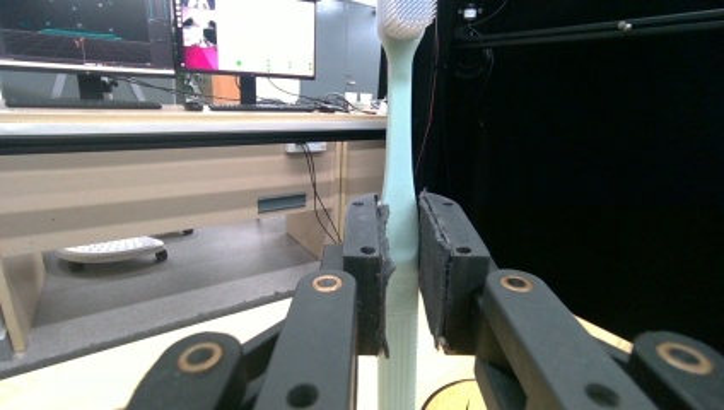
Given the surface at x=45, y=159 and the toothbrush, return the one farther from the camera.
surface at x=45, y=159
